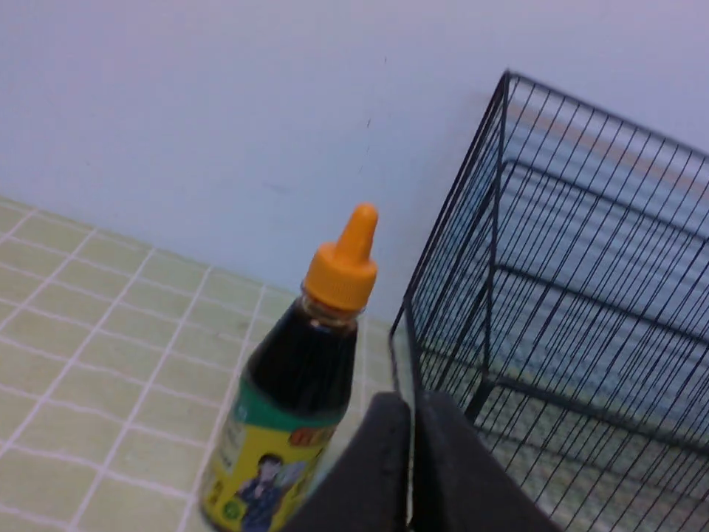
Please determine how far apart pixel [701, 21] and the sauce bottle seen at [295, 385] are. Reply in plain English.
They're about 16.6 inches apart.
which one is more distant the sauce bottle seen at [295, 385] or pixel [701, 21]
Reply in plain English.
Pixel [701, 21] is the more distant one.
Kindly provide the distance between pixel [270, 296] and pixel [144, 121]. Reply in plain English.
It's about 6.7 inches.
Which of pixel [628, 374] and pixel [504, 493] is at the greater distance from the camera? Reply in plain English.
My answer is pixel [628, 374].
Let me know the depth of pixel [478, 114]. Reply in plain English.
I'd estimate 20.9 inches.
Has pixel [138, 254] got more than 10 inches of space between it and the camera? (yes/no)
Yes
